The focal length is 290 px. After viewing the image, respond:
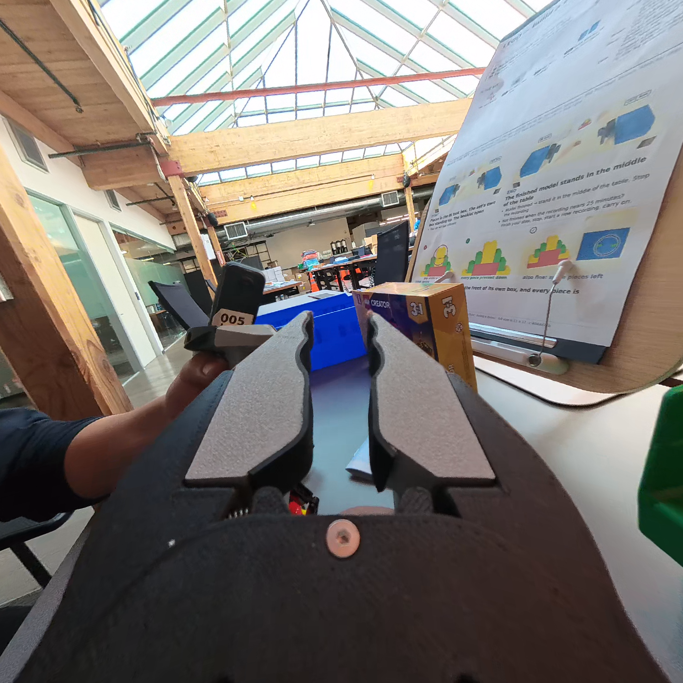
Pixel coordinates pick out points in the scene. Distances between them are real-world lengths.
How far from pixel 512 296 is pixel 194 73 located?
21.092 feet

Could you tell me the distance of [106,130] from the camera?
3853mm

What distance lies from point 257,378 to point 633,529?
0.243 meters

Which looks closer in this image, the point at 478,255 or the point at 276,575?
the point at 276,575

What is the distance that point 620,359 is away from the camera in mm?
213

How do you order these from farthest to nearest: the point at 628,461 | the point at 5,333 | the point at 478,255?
the point at 5,333 → the point at 478,255 → the point at 628,461

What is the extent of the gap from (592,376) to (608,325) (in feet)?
0.134

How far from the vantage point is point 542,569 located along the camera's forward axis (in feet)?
0.159

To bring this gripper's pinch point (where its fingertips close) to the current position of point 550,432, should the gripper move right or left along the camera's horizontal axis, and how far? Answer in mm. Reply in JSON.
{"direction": "right", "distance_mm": 192}

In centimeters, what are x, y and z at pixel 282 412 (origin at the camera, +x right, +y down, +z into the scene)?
(-1.6, 2.0, 7.9)

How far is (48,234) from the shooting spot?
340.4cm

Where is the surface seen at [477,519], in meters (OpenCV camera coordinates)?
(0.027, 0.035, 0.056)

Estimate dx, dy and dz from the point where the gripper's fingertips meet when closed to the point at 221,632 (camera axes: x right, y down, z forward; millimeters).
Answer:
(-16, 54, -113)

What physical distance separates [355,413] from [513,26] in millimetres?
7592

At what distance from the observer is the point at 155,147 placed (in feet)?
13.715

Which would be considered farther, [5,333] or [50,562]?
[50,562]

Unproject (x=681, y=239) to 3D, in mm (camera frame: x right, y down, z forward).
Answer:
(231, -69, 194)

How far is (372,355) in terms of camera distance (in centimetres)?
11.0

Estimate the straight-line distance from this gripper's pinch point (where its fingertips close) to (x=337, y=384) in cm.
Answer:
32.3

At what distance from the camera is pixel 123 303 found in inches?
172.17

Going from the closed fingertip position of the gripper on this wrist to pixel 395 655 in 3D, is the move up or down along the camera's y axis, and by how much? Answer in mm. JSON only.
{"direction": "down", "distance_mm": 56}

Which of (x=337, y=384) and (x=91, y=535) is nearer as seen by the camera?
(x=91, y=535)

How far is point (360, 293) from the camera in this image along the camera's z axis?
419 mm

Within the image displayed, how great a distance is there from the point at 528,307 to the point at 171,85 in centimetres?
636.9

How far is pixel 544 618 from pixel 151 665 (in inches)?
2.13

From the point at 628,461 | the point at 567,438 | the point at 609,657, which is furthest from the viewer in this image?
the point at 567,438

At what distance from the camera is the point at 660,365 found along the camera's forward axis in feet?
0.635
